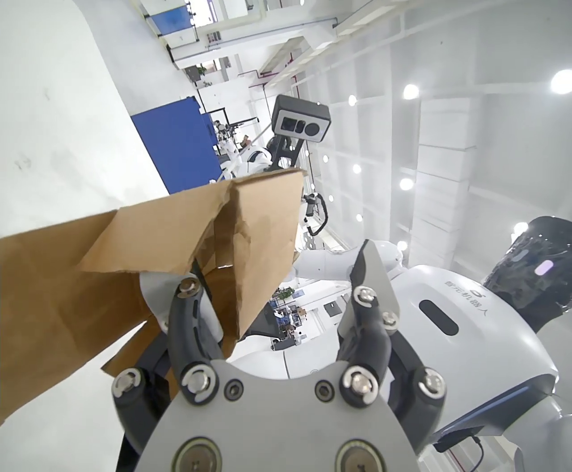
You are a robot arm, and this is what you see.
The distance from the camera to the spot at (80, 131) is 33 centimeters.
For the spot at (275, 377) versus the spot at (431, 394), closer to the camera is the spot at (431, 394).
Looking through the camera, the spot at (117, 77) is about 218 centimeters away.
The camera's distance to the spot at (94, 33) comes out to 187 centimeters.
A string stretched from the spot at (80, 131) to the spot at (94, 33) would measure 288 centimeters.
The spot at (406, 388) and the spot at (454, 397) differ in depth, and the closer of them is the spot at (406, 388).
